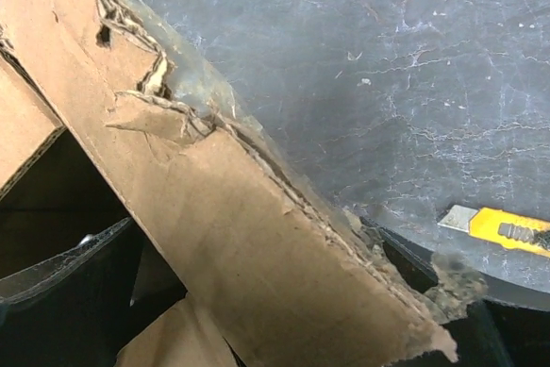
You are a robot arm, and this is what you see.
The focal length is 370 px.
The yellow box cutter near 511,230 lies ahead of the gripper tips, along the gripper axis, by 5.4 centimetres.
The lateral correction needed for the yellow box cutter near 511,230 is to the right.
